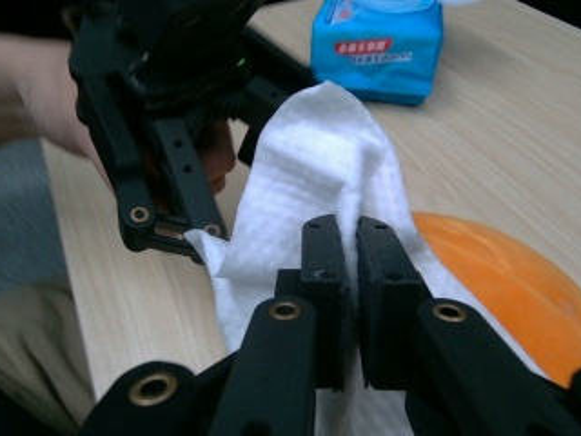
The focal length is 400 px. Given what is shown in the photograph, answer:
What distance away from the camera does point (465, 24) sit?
0.475 metres

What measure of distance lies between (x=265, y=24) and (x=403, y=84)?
0.715 feet

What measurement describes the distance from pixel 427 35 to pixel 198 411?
34.3 centimetres

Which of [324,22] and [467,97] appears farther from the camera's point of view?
[467,97]

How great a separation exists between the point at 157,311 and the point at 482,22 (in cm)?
49.9

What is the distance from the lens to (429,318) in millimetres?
64

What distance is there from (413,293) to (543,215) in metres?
0.261

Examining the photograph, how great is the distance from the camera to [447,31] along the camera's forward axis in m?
0.463

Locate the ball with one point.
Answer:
(509,280)

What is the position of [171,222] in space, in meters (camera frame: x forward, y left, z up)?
(0.135, 0.040, -0.002)

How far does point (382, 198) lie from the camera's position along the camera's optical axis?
13.0 cm

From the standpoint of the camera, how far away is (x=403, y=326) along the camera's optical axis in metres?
0.072

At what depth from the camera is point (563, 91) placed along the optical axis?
1.239 ft

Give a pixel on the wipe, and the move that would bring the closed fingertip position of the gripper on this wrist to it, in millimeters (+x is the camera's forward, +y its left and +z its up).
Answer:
[320,153], offset (16, 3, 27)

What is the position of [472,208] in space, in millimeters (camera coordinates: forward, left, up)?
(282, -133, 7)

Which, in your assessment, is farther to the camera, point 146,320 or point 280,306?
point 146,320

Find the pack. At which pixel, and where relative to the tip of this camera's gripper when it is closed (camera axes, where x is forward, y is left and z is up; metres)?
(378, 44), offset (0.218, -0.062, 0.153)

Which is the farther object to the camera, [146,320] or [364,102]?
[364,102]

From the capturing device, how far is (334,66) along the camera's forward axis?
1.134 ft

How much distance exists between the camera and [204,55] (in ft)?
0.523
